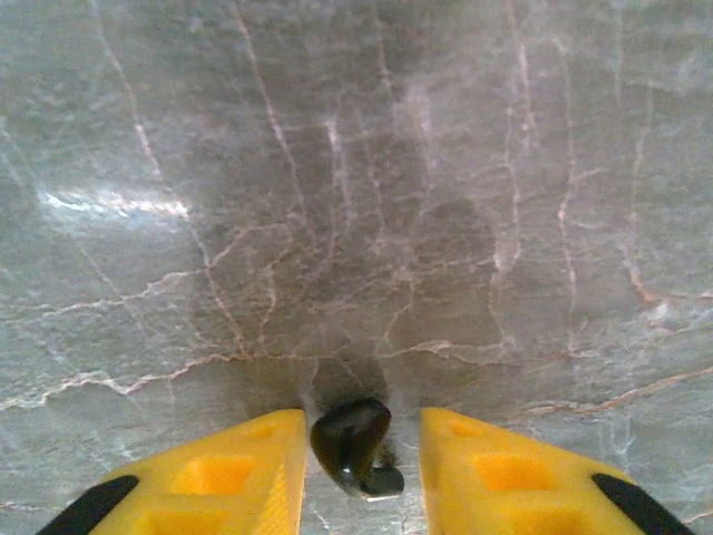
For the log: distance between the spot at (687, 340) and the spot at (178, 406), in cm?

approximately 10 cm

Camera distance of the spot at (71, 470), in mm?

approximately 96 mm

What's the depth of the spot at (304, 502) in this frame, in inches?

approximately 4 in

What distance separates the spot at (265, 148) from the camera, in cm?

approximately 6 cm

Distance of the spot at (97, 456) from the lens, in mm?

approximately 94 mm

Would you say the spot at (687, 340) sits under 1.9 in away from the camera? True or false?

false

